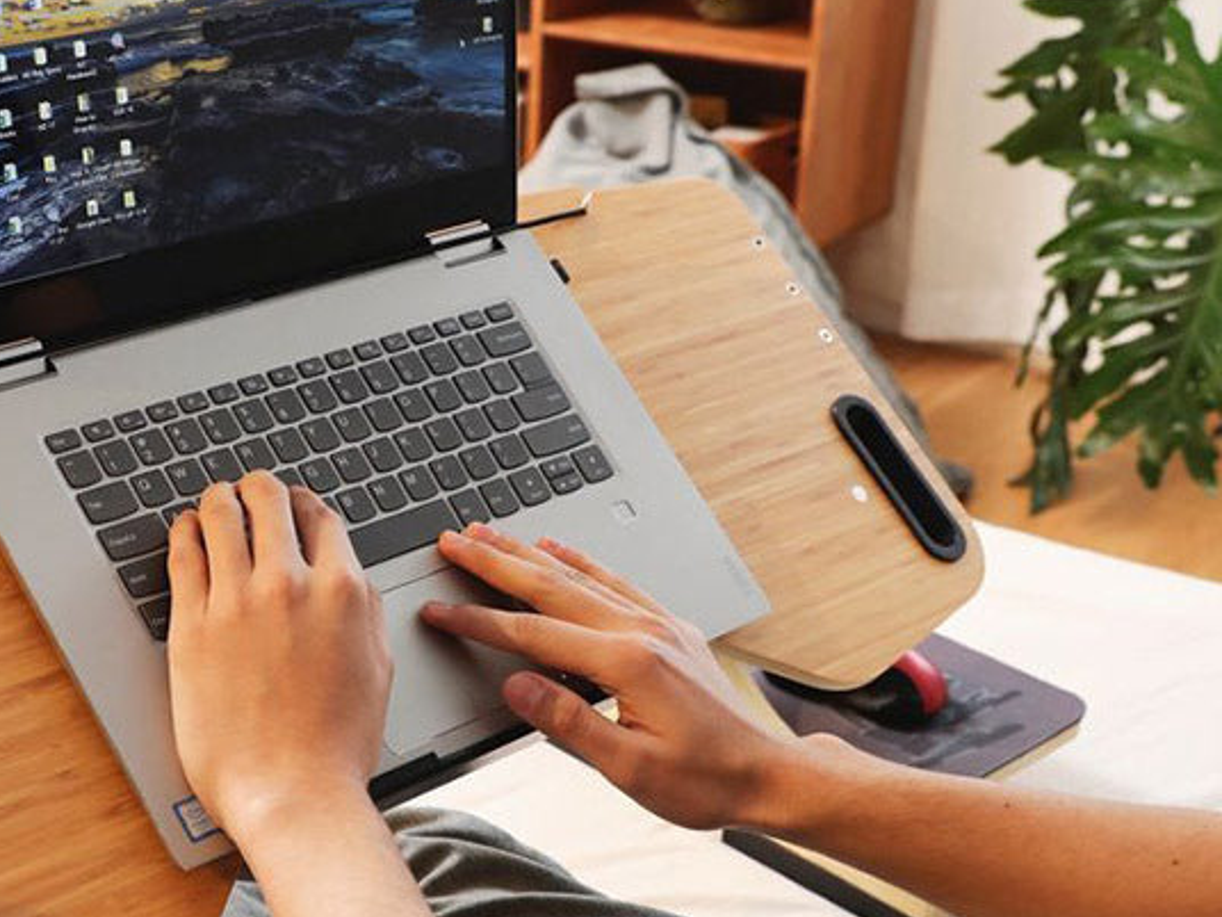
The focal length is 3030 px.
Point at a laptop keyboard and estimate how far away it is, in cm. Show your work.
Position in the image: (340, 443)
Endpoints: (71, 489), (573, 407)
Apparent size = sqrt((573 - 71)^2 + (489 - 407)^2) = 509 px
Physical size ≈ 23.8 cm
Distance = focal length * physical size / apparent size = 3030 * 23.8 / 509 = 141.7 cm
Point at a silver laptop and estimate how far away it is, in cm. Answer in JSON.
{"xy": [242, 213], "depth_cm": 145.2}
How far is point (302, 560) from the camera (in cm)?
133.7
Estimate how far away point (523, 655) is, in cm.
137.8
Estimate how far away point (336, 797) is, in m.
1.27
